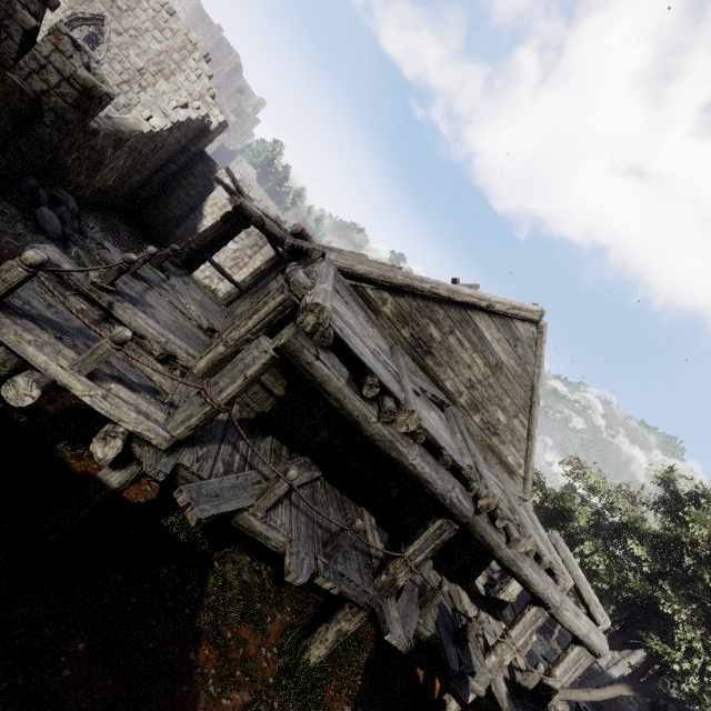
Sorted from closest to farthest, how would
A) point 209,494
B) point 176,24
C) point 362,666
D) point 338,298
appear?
point 209,494, point 338,298, point 362,666, point 176,24

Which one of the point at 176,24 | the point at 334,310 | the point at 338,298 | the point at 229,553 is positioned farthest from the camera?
the point at 176,24

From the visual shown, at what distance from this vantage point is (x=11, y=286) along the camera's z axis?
3738 mm

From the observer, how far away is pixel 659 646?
11.9 metres

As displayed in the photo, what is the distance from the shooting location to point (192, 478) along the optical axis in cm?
469

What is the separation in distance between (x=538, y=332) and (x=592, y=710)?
24.2 meters

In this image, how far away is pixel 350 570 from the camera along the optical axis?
5.99 m

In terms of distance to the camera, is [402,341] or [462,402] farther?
[462,402]

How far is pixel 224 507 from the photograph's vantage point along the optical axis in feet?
14.9

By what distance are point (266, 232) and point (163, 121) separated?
10417 millimetres

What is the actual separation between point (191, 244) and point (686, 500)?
20.0m

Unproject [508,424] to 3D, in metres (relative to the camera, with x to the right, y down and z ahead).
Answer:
(3.90, 1.77, 9.08)

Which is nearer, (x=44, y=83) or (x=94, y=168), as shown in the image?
(x=44, y=83)

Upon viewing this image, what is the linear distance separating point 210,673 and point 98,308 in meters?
5.80

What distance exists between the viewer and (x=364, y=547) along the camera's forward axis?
700 cm

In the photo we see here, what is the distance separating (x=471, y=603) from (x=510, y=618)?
15.3m

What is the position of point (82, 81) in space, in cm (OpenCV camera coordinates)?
(-752, -755, 980)

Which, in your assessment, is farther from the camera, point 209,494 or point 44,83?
point 44,83

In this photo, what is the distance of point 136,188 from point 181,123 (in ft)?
14.4

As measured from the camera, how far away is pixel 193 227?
21203 millimetres

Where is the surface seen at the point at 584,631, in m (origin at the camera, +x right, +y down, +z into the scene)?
(5.42, 6.53, 8.41)

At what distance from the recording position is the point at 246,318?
643 centimetres

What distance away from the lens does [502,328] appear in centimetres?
817
